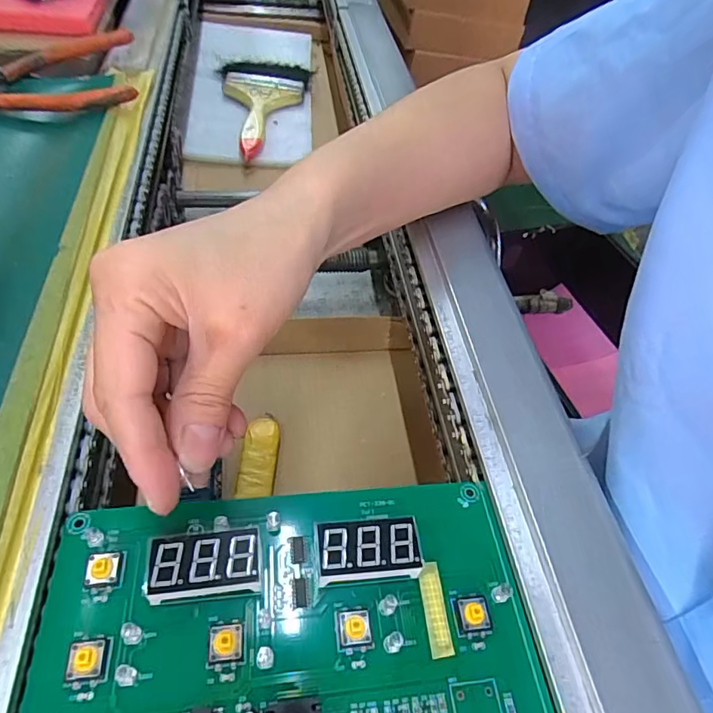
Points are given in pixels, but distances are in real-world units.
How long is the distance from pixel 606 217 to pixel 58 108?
372mm

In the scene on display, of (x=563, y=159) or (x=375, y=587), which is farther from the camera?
(x=563, y=159)

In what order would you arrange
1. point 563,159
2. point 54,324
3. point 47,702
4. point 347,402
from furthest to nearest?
point 347,402, point 563,159, point 54,324, point 47,702

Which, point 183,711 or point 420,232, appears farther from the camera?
point 420,232

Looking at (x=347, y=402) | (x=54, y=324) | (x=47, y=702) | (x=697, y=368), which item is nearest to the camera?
(x=47, y=702)

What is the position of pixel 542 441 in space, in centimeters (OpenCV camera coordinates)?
(8.1, 3.7, 22.1)

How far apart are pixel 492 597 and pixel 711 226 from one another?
159 millimetres

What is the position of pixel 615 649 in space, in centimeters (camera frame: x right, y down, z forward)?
(8.9, 10.1, 17.5)

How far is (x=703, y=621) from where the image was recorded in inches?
7.95

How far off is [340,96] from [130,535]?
65.1cm

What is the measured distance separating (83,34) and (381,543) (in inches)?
18.32

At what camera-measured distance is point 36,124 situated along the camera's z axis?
36.1cm

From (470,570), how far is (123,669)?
4.95 inches

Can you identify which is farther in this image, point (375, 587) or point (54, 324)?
point (54, 324)

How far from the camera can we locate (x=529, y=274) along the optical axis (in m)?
1.347

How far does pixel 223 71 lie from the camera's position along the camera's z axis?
0.653 m

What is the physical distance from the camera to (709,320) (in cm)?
19.0

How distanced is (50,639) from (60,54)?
0.419 metres

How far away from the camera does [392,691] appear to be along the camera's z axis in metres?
0.168

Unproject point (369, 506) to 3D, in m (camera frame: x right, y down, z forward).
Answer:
(0.005, 0.062, 0.208)

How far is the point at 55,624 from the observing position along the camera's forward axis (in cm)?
17.3

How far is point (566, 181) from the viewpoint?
27.9 centimetres

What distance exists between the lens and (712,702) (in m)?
0.198
